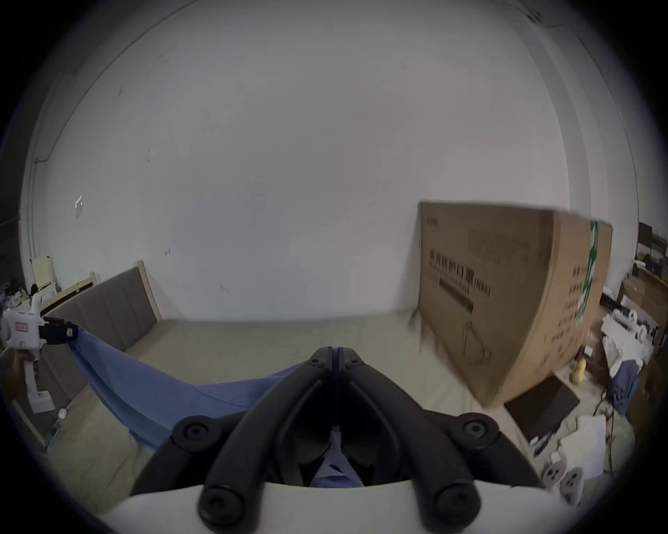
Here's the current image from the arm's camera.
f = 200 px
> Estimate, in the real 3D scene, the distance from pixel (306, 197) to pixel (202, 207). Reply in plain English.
Going straight from pixel (306, 197) to pixel (202, 207) covers 49.5 cm.
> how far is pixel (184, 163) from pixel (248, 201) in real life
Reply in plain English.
The distance from pixel (248, 201) to pixel (184, 163) is 42.5 cm.
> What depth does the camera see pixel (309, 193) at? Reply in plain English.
The z-distance from the camera to pixel (309, 193) is 74.8 cm.
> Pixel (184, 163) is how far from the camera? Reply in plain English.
In camera coordinates, pixel (184, 163) has a depth of 68.8 cm.
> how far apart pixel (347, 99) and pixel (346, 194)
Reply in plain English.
The distance separating pixel (347, 99) and pixel (346, 194) is roughly 42.2 cm.
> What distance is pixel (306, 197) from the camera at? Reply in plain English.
In this image, the depth of pixel (306, 197) is roughly 75.2 cm.
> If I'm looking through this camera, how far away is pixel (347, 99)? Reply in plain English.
From the viewpoint of this photo, pixel (347, 99) is 62.2 cm away.
